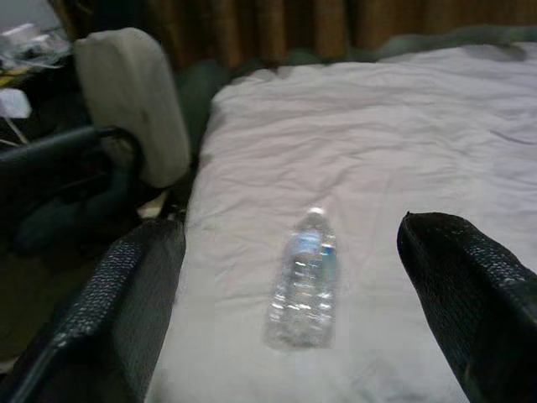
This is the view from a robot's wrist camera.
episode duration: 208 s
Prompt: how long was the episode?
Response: 208 s

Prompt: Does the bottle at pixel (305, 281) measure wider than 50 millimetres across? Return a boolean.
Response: true

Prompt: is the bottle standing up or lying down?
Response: It's lying down on its side.

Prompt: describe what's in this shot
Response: A clear plastic bottle lies on a wrinkled white sheet between two dark gripper fingers, with a chair at the left and a brownish curtain behind.

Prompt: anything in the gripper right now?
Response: No, the gripper is open and not holding anything.

